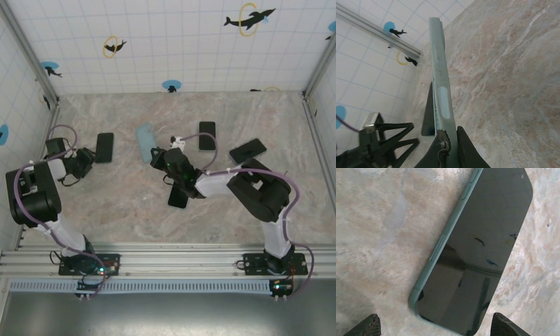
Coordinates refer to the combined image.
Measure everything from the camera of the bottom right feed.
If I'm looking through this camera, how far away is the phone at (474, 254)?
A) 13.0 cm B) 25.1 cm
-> A
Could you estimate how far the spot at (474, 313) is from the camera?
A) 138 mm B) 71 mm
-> A
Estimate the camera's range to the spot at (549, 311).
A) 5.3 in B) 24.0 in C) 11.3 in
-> C
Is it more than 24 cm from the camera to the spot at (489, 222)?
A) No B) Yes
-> A
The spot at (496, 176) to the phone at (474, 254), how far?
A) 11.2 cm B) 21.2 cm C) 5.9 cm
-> C
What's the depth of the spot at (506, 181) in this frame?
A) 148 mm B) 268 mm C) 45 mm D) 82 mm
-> A
